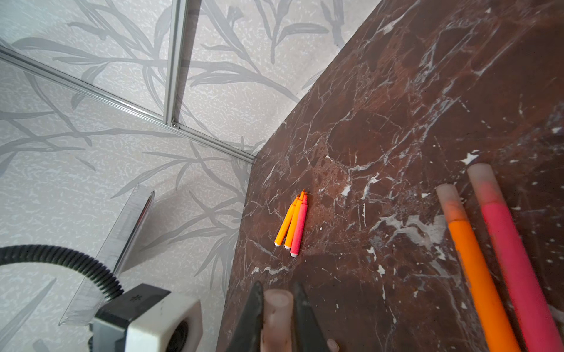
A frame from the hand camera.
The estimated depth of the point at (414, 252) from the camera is 0.210 meters.
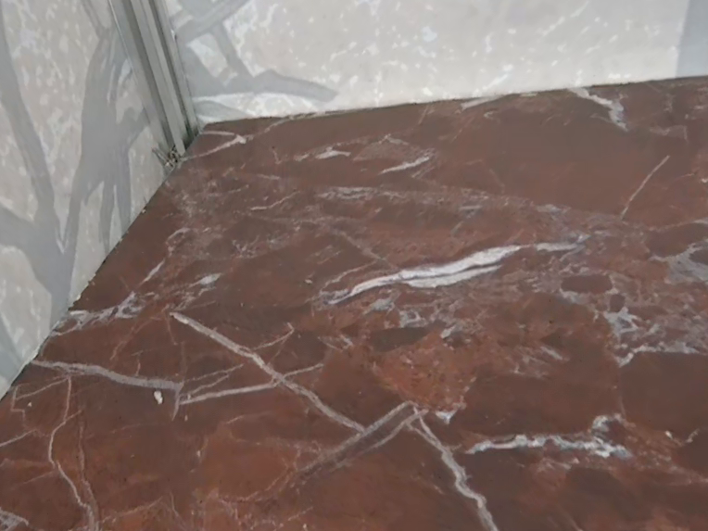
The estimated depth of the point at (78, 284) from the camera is 0.465 meters.
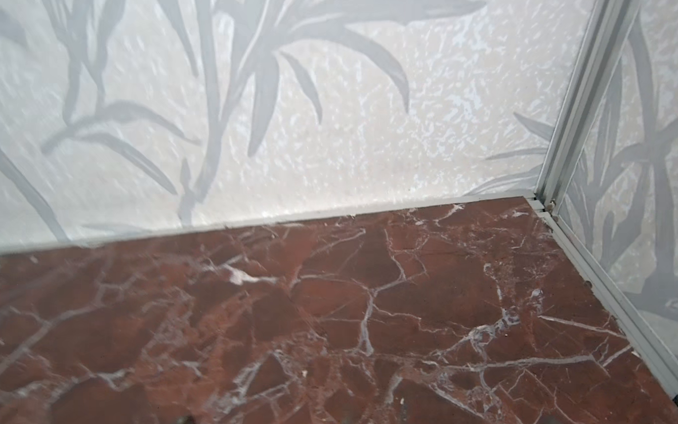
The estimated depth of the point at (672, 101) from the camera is 0.345 meters.
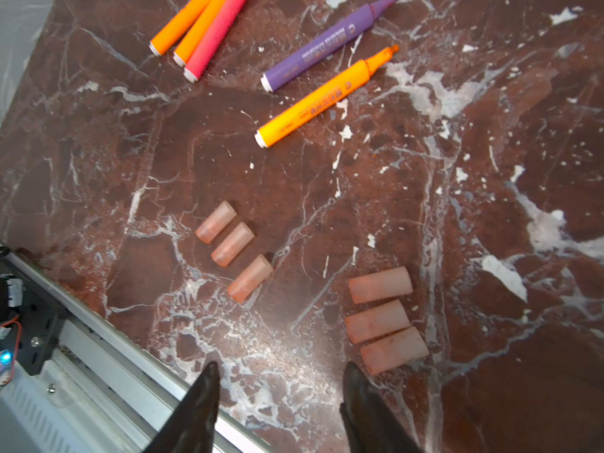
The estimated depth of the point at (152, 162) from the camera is 0.263 meters.
